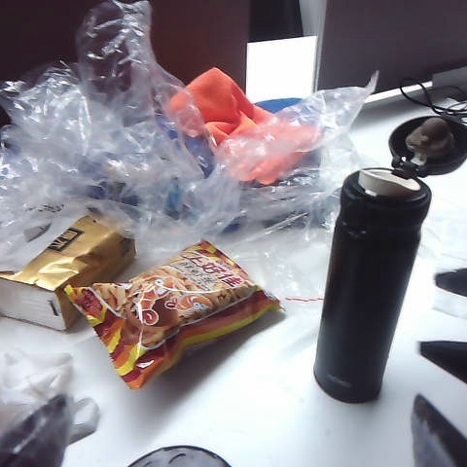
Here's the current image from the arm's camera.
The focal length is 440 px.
How far is the gold box at <53, 268> displaced sideways from the gripper fingers?
217mm left
Find the depth of the gold box at <53, 268>.
About 437mm
